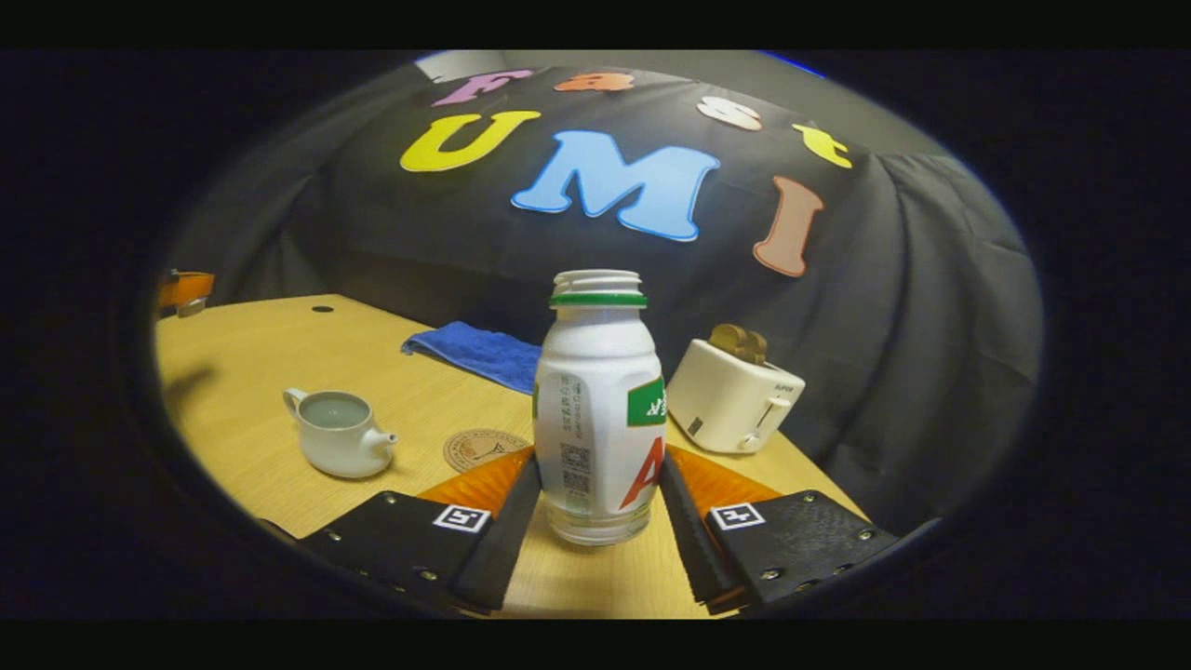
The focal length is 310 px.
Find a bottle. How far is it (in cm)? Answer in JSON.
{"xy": [597, 380], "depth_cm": 10.5}
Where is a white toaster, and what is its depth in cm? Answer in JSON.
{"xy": [742, 420], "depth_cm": 35.4}
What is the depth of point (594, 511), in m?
0.119
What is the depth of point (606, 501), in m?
0.117
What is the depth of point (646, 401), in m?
0.113
